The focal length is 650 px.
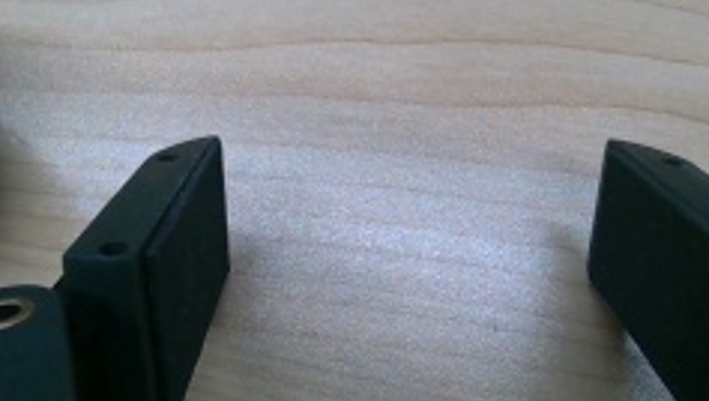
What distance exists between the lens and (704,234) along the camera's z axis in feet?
0.232

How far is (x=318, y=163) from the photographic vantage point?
118mm

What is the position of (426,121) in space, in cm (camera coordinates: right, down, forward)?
(1.3, -1.5, 12.2)

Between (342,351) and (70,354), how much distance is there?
0.051 metres

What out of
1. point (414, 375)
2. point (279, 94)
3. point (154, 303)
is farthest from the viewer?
point (279, 94)

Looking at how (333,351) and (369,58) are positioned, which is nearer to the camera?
(333,351)

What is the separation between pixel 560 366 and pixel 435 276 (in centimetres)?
2.4

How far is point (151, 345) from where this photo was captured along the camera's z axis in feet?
0.223

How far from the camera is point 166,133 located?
121 millimetres

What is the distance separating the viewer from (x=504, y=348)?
0.104m

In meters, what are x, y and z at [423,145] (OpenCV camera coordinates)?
(0.013, -0.010, 0.120)

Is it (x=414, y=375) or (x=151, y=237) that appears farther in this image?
(x=414, y=375)

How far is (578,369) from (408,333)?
0.027 m

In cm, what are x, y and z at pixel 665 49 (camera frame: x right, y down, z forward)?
(6.3, -3.1, 12.9)

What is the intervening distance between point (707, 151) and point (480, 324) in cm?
5.5

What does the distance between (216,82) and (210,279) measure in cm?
5.1

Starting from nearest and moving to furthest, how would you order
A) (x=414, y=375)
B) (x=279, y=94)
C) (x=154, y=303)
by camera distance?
(x=154, y=303), (x=414, y=375), (x=279, y=94)

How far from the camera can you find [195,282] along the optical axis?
0.080 m

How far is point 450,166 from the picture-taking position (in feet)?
0.387

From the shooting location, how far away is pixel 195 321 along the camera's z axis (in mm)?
80

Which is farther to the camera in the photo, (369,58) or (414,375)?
(369,58)

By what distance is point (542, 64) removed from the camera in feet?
0.419

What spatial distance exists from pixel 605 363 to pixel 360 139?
56 mm
